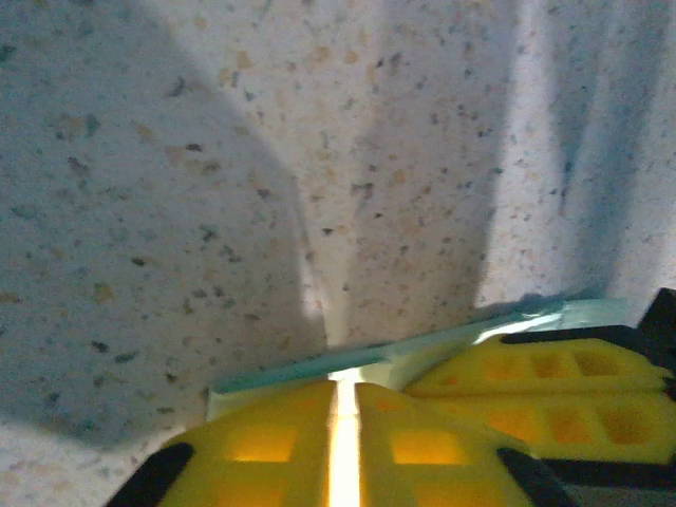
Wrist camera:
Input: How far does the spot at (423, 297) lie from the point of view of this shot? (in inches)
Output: Depth: 4.2 in.
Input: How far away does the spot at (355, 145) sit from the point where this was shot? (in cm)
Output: 7.9 cm from the camera.
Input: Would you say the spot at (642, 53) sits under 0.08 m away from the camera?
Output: No.
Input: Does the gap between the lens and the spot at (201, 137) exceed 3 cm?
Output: Yes.
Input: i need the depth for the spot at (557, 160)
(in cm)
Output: Looks like 12.5 cm.
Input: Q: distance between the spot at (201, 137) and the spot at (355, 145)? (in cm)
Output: Just about 3.0 cm.
